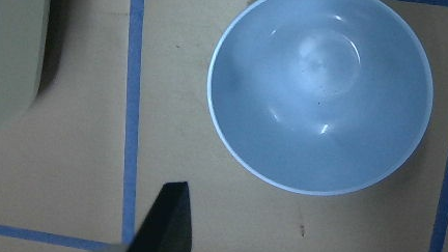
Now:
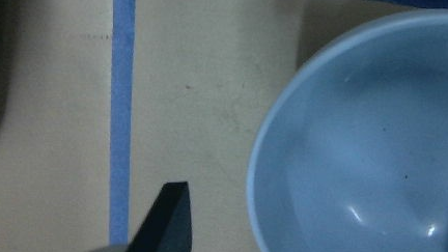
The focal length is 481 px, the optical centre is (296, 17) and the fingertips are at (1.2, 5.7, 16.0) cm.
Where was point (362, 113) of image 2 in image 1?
[285, 57]
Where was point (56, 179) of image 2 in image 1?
[90, 113]
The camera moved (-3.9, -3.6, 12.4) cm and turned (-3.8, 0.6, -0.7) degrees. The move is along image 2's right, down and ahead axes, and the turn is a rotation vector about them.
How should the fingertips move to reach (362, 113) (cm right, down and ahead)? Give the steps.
In image 1: (285, 57)
Lens distortion: small
With the camera's turn undone = (285, 57) rotated by (3.8, -0.6, 0.7) degrees = (280, 25)
Disparity in y = 25 - 113 = -88 px
Pixels from centre = 25 - 17 = 8 px
Depth = (focal length * move down - pixels from centre * move ahead) / disparity = (481 * (-3.6) - 8 * 12.4) / (-88) = (-1731.6 - 99.2) / (-88) = -1830.8 / (-88) = 20.8 cm
Right of the camera = (x - centre x) * depth / focal length = (362 - 296) * 20.8 / 481 = 2.9 cm
Down from the camera = (y - centre y) * depth / focal length = (113 - 17) * 20.8 / 481 = 4.2 cm
From the fingertips = (right, down, depth) - fingertips = (2.9, 4.2, 20.8) - (1.2, 5.7, 16.0) = (1.7, -1.5, 4.8) cm
Would the fingertips close on that exact spot? no
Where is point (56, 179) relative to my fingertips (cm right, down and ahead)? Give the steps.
In image 1: (90, 113)
Lens distortion: small
With the camera's turn undone = (90, 113) rotated by (3.8, -0.6, 0.7) degrees = (85, 78)
Disparity in y = 78 - 179 = -101 px
Pixels from centre = 78 - 17 = 61 px
Depth = (focal length * move down - pixels from centre * move ahead) / disparity = (481 * (-3.6) - 61 * 12.4) / (-101) = (-1731.6 - 756.4) / (-101) = -2488 / (-101) = 24.6 cm
Right of the camera = (x - centre x) * depth / focal length = (56 - 296) * 24.6 / 481 = -12.3 cm
Down from the camera = (y - centre y) * depth / focal length = (179 - 17) * 24.6 / 481 = 8.3 cm
From the fingertips = (right, down, depth) - fingertips = (-12.3, 8.3, 24.6) - (1.2, 5.7, 16.0) = (-13.5, 2.6, 8.6) cm
Would the fingertips close on that exact spot? no
